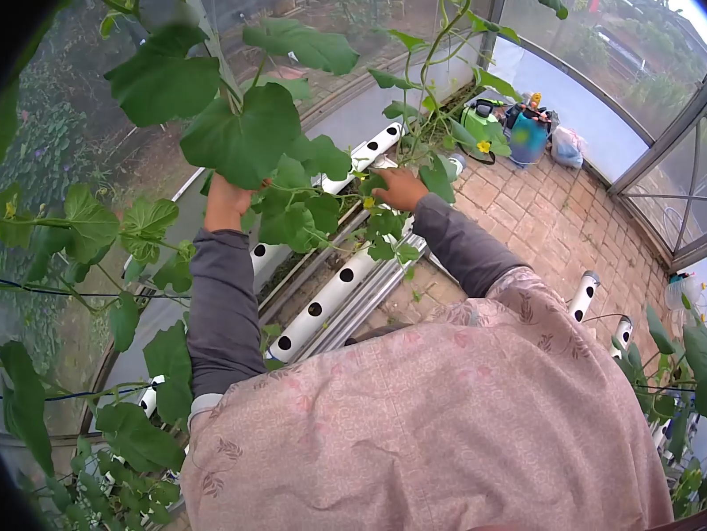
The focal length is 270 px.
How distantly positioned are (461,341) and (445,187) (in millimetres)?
401

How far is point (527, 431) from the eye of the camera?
14.1cm

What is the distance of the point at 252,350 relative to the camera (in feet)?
1.11

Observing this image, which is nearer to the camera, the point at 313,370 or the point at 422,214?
the point at 313,370

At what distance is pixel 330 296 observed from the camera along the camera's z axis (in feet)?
2.79

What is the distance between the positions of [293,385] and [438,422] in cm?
13.9

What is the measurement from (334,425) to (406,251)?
23.19 inches

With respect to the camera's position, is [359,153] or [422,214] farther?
[359,153]

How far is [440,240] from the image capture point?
43.3cm

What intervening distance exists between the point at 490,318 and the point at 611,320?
1.70m

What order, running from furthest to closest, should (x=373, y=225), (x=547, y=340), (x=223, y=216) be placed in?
1. (x=373, y=225)
2. (x=223, y=216)
3. (x=547, y=340)

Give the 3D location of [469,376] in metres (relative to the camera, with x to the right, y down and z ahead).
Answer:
(0.100, 0.096, 0.207)

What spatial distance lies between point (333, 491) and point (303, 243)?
2.544 feet

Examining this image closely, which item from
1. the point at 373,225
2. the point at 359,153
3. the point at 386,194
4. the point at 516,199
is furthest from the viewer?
the point at 516,199

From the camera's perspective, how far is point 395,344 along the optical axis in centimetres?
26.1

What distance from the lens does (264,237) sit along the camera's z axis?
47.8cm

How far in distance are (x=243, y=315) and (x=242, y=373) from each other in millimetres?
78

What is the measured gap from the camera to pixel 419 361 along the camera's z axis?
0.786ft

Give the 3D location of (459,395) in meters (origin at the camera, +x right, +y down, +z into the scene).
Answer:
(0.087, 0.109, 0.196)

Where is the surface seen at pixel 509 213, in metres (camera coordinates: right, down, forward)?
(0.910, -0.314, 1.389)

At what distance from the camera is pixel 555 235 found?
1313mm

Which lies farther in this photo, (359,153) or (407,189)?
(359,153)

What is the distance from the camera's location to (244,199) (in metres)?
0.39
